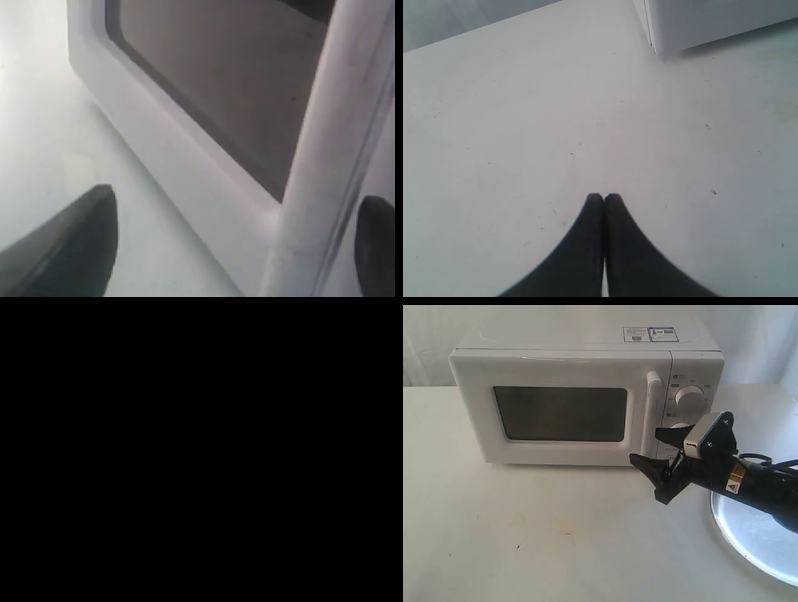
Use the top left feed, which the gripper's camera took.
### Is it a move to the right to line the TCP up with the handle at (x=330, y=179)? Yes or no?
yes

